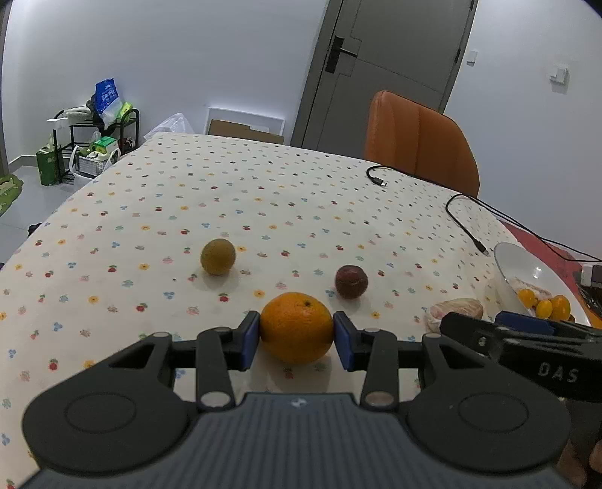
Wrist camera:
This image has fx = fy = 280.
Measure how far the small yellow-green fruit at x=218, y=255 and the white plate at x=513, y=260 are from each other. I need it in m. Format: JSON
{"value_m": 0.364}
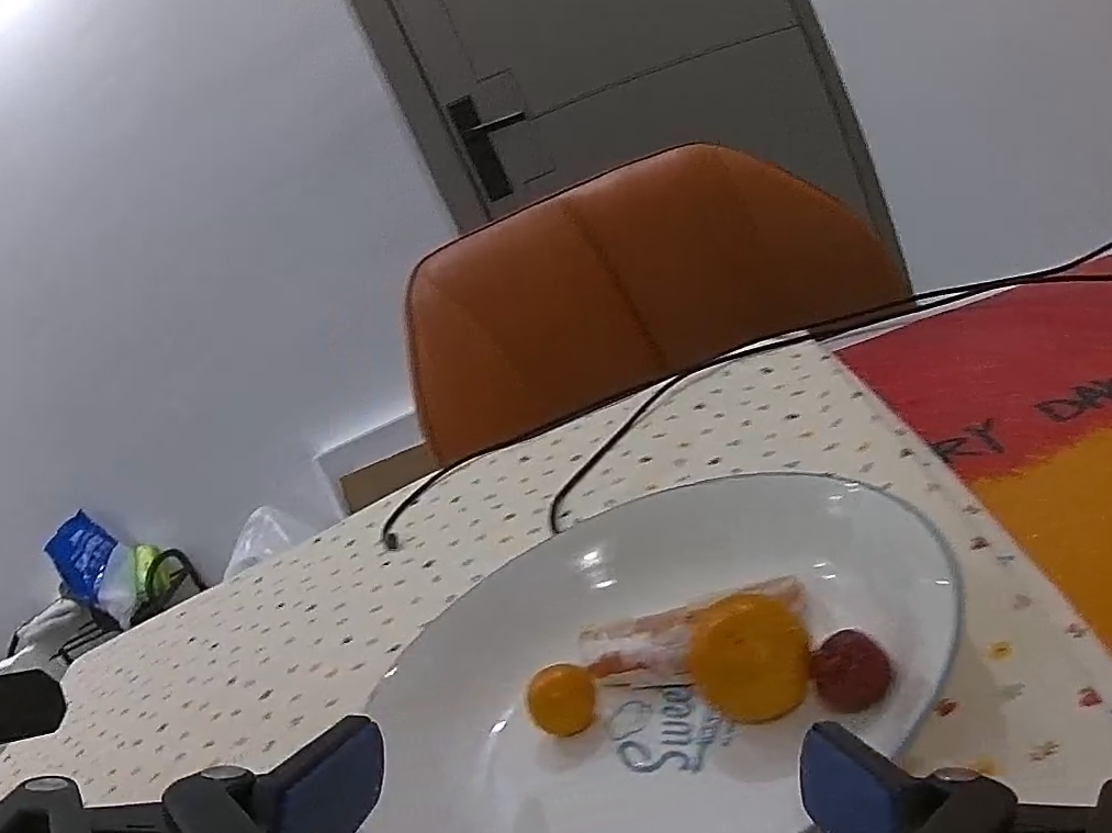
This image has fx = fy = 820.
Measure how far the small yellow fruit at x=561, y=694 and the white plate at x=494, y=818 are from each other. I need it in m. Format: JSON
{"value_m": 0.049}
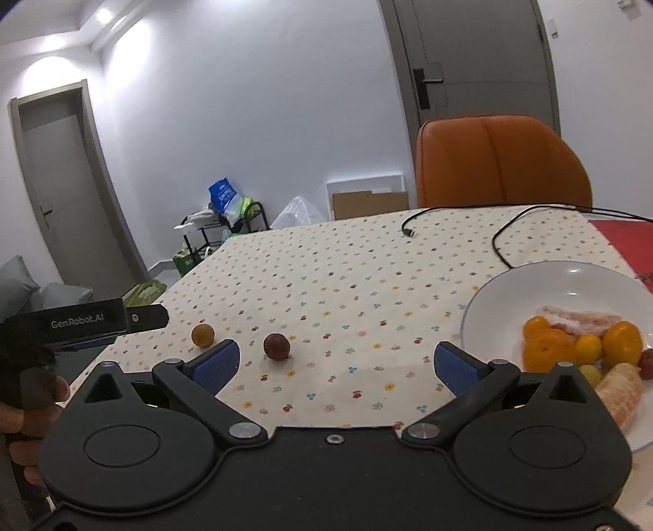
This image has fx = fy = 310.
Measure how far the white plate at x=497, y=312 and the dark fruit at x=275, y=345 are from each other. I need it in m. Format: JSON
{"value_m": 0.199}
